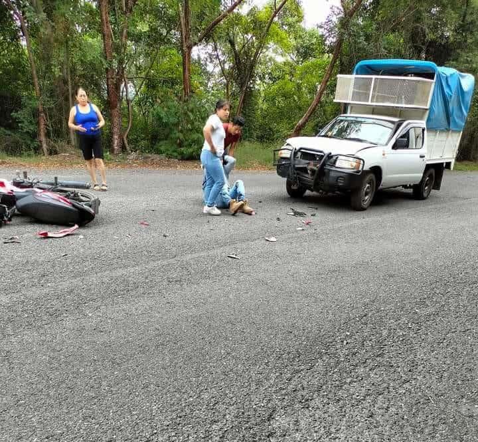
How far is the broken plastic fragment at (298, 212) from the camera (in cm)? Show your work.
Endpoints: (288, 212), (305, 216)
Actual size ≈ 33.3 cm
Size in pixels = √((305 - 288)² + (216 - 212)²) = 17 px
Focal length ≈ 420 px
Depth = focal length × actual size / size in pixels = 420 × 33.3 / 17 = 822.7 cm
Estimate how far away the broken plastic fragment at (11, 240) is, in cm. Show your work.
Endpoints: (2, 241), (20, 240)
Actual size ≈ 21.4 cm
Size in pixels = √((20 - 2)² + (241 - 240)²) = 18 px
Depth = focal length × actual size / size in pixels = 420 × 21.4 / 18 = 499.3 cm
